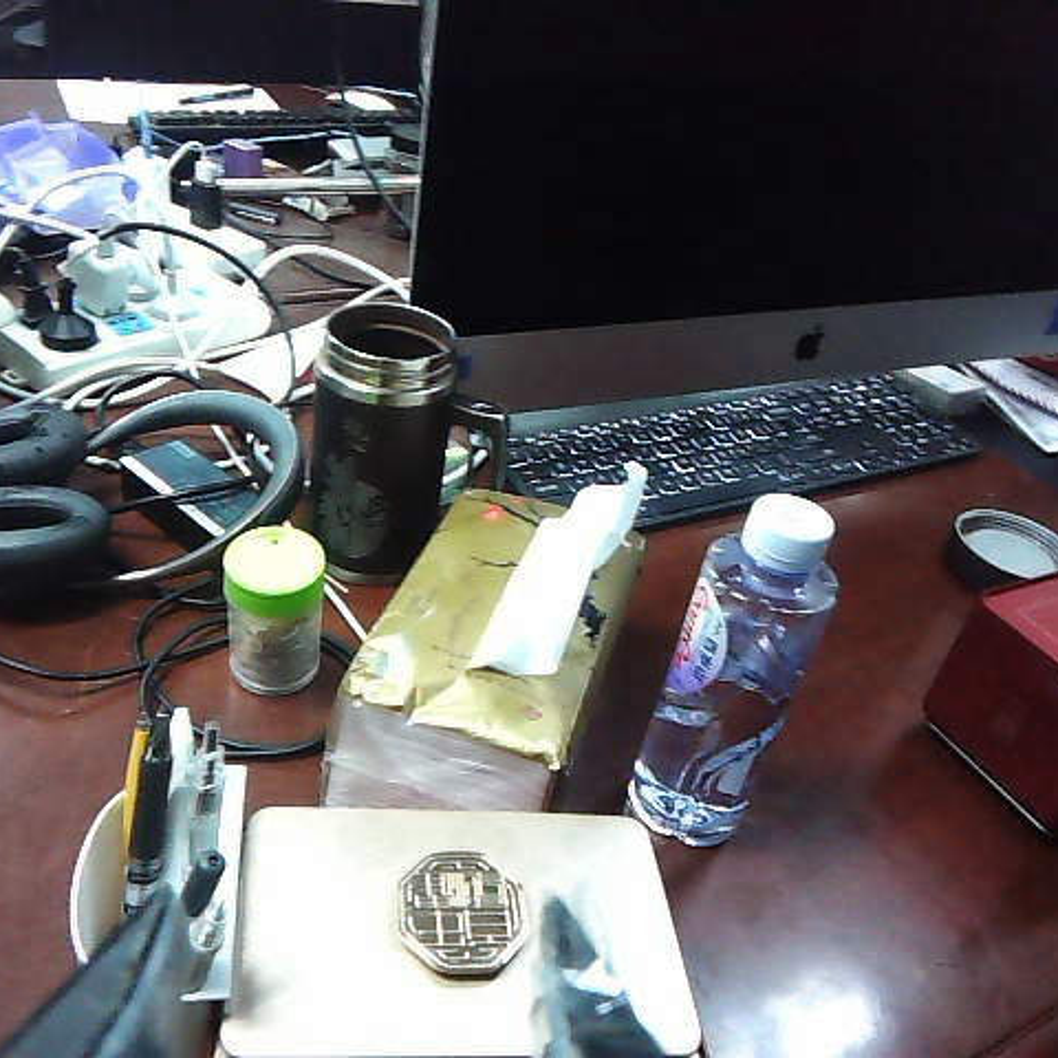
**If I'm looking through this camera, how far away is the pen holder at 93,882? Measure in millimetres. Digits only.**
328

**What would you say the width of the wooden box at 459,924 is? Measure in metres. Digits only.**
0.041

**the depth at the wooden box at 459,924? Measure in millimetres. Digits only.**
333

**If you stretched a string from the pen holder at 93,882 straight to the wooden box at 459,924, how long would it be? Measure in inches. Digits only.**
4.7

